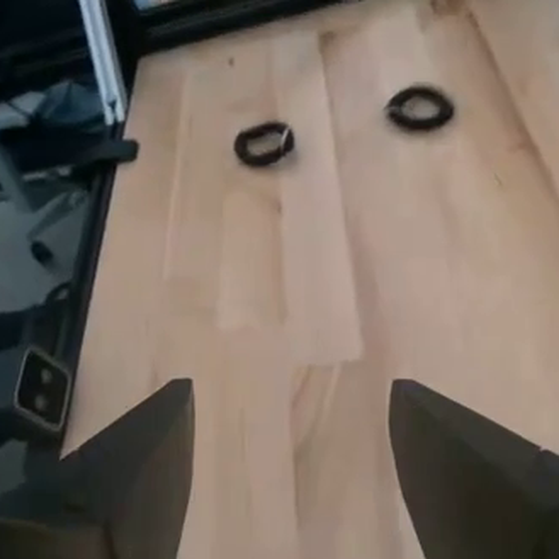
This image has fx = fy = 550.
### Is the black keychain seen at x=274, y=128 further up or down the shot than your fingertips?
In the shot, the black keychain seen at x=274, y=128 appears further up.

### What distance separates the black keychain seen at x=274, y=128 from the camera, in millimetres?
It's roughly 453 millimetres from the lens.

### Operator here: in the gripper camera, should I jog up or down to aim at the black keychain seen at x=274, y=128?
That's a move up.

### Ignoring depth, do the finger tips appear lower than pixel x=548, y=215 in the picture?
Yes.

